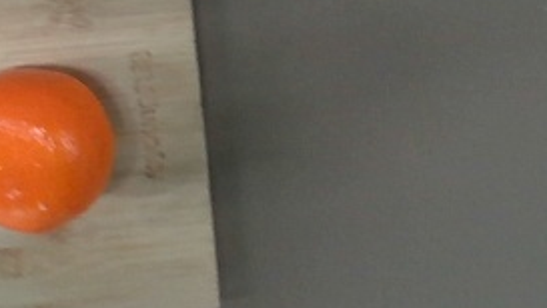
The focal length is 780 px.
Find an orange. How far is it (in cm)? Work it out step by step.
Position in the image: (31, 143)
Edges: (30, 69), (30, 231)
Apparent size = 231 - 69 = 162 px
Actual size ≈ 7.1 cm
Depth = focal length · actual size / apparent size = 780 · 7.1 / 162 = 34.2 cm
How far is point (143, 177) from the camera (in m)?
0.394
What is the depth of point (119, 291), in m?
0.421
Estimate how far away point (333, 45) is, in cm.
38.5
